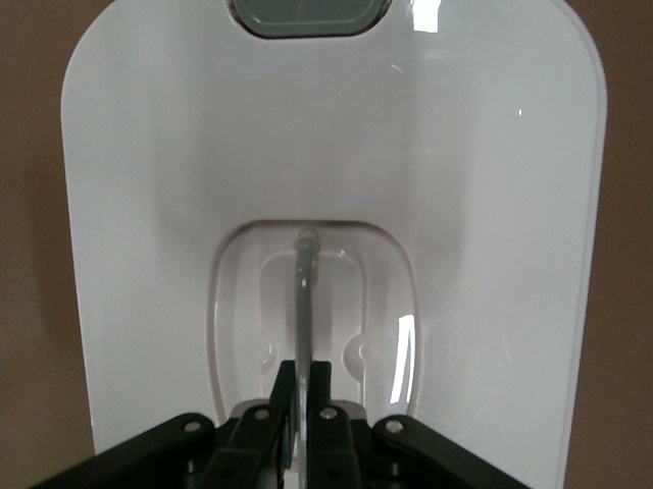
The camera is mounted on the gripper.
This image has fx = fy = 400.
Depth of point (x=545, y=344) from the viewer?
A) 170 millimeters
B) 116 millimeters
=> A)
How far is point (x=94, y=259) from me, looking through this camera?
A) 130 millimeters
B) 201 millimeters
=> B)
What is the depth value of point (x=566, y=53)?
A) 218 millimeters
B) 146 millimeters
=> B)
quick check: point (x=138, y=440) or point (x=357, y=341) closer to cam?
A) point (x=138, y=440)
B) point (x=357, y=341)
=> A)
